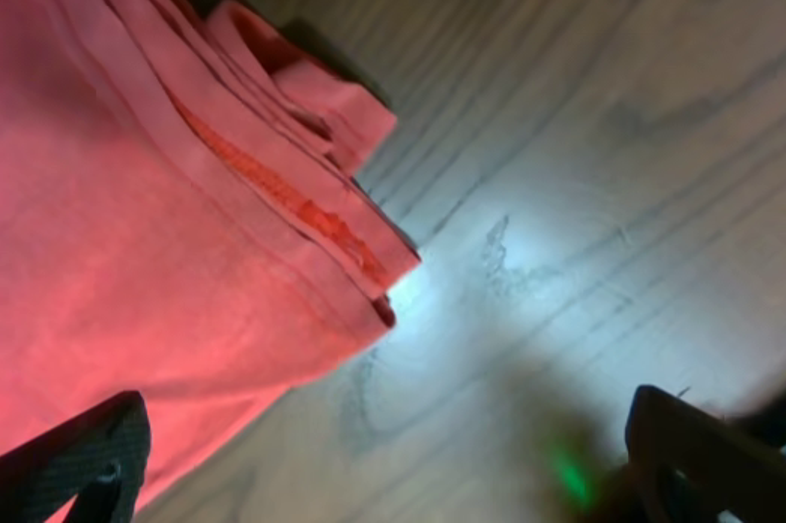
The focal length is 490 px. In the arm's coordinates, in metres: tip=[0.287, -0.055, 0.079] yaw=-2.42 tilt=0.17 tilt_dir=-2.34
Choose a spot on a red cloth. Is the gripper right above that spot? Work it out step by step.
Red cloth: at (155, 251)
Going straight down, the gripper lands at: (343, 249)
Gap right in the picture ≈ -0.065 m
Gap up in the picture ≈ 0.002 m
Picture right, in the arm's axes = (cos(yaw), sin(yaw)) = (cos(-2.42), sin(-2.42)) = (-0.751, -0.661)
Picture up, in the arm's axes = (-sin(yaw), cos(yaw)) = (0.661, -0.751)
Move = gap right · picture right + gap up · picture up = -0.065 · (-0.751, -0.661) + 0.002 · (0.661, -0.751) = (0.050, 0.041) m
Goal = tip + move = (0.287, -0.055) + (0.050, 0.041) = (0.337, -0.014) m
Length of the move = √(0.050² + 0.041²) = 0.065 m
Lined up (within 0.02 m)? 0.065 ≥ 0.02, so no
